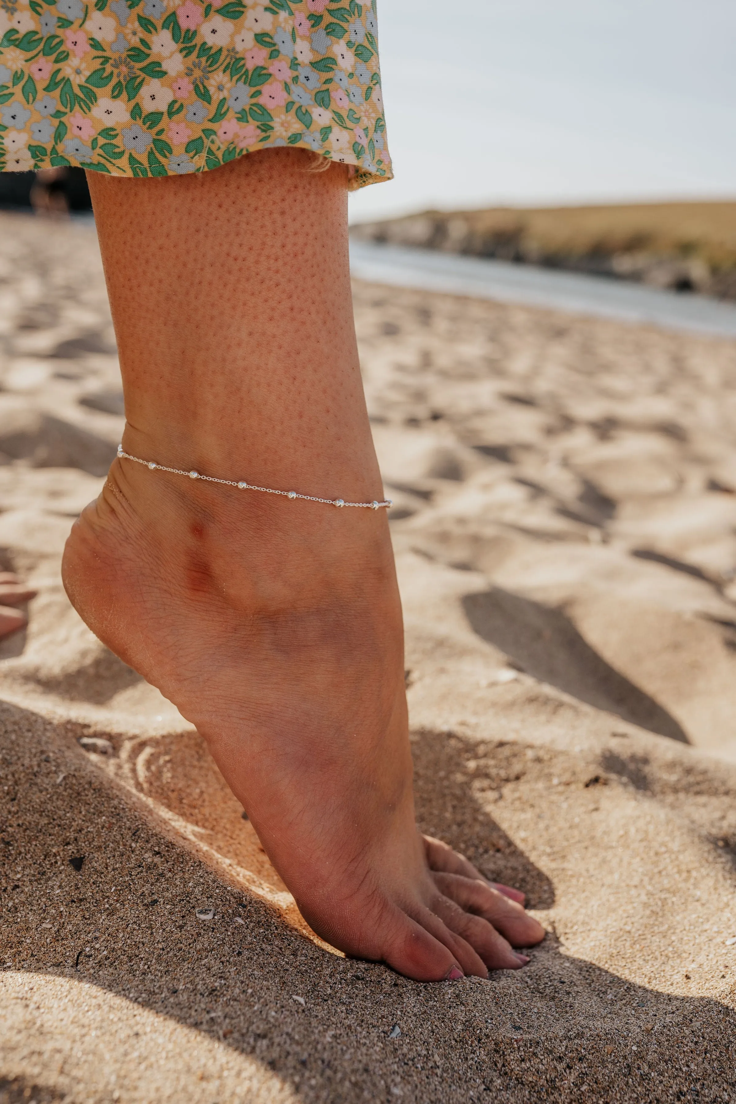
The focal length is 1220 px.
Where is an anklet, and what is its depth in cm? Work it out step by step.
Position in the image: (253, 487)
Endpoints: (118, 458), (392, 504)
Size in pixels = √((392 − 118)² + (504 − 458)²) = 278 px
Real size ≈ 9.0 cm
Depth = focal length × real size / size in pixels = 1220 × 9.0 / 278 = 39.5 cm
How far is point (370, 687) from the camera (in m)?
0.39
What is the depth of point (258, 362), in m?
0.37
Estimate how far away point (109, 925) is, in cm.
34.2
